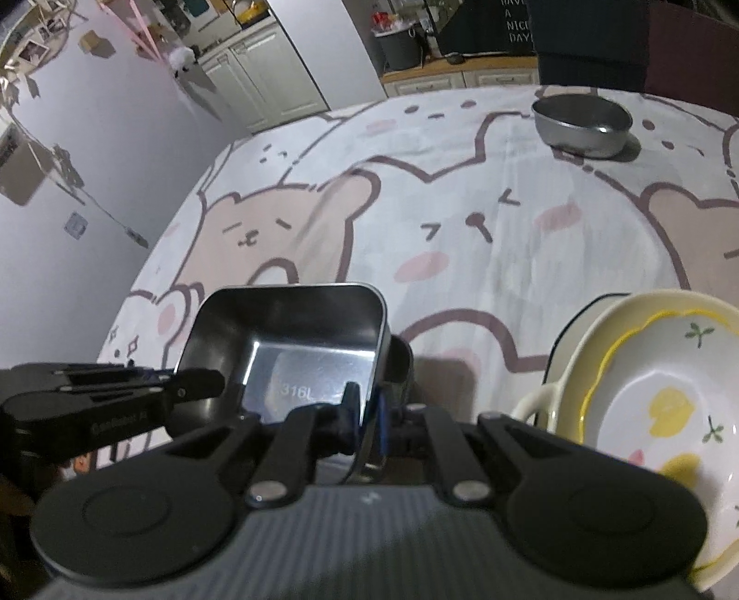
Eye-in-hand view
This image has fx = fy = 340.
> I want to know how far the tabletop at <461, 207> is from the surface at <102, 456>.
About 56.3 cm apart.
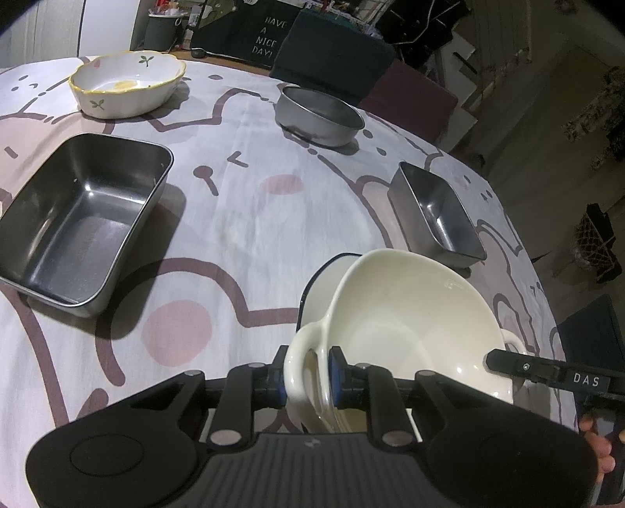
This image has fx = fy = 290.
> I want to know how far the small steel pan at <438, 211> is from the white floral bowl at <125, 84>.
About 47.1 cm apart.
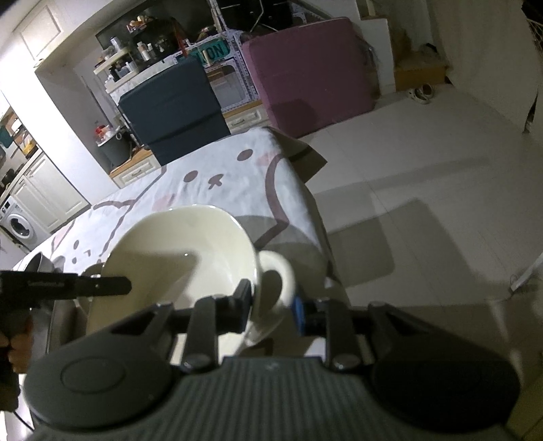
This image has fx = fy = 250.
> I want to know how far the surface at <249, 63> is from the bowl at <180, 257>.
About 151.8 cm apart.
